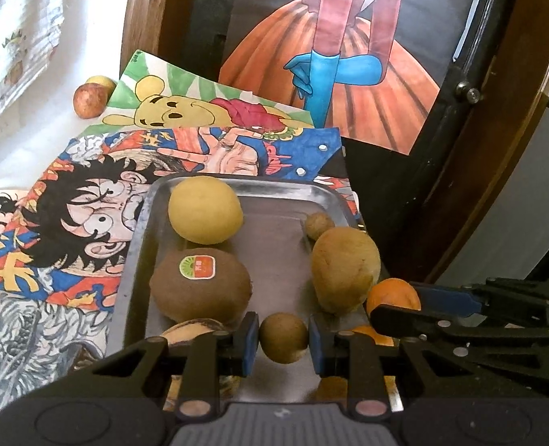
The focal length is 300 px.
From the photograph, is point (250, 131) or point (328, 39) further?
point (328, 39)

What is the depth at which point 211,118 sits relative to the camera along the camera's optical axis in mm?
478

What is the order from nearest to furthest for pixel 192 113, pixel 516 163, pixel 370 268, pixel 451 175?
pixel 370 268 → pixel 192 113 → pixel 516 163 → pixel 451 175

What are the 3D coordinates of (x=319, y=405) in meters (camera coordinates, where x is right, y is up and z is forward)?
(0.010, -0.040, 0.057)

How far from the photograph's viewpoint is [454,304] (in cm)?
16.8

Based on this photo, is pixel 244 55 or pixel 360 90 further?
pixel 360 90

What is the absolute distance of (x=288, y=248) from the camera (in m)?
0.27

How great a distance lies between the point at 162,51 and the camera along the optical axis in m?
0.50

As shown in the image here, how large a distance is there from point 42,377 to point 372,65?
0.86 metres

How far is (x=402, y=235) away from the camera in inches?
41.41

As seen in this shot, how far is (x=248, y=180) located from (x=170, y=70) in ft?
1.15

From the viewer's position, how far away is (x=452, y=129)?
30.98 inches

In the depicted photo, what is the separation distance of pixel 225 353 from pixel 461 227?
851 millimetres

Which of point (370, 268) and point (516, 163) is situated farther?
point (516, 163)

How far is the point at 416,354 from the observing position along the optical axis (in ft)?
0.26

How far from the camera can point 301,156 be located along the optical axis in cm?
36.6

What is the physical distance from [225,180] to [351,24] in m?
0.60

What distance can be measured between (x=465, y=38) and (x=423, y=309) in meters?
0.85

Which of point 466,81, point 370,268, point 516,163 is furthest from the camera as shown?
point 466,81

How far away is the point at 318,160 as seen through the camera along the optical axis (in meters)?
0.37

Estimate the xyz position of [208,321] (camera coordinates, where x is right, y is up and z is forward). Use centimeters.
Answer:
(-3.5, -5.1, 14.8)

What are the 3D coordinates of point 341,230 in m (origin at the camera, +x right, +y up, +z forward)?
(0.050, -0.005, 0.222)

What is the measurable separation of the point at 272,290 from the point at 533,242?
629 millimetres
